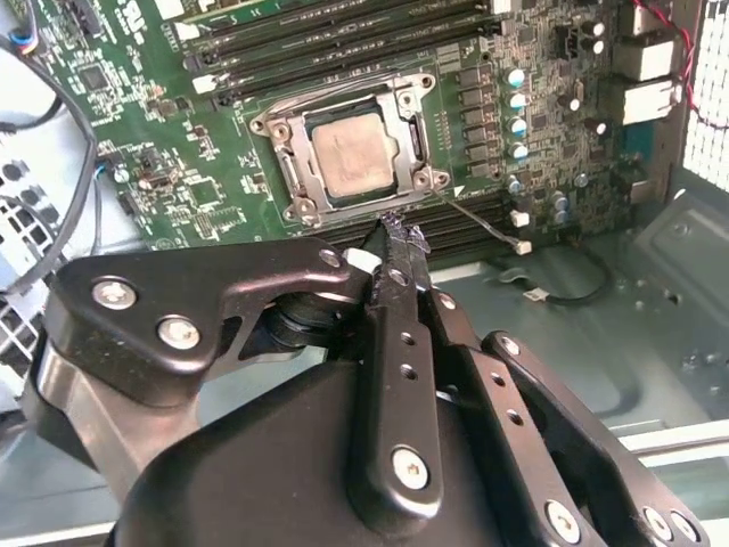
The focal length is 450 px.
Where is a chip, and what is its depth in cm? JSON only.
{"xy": [355, 153], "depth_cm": 24.9}
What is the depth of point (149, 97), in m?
0.239
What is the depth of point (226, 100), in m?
0.230
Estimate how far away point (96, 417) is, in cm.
6.6
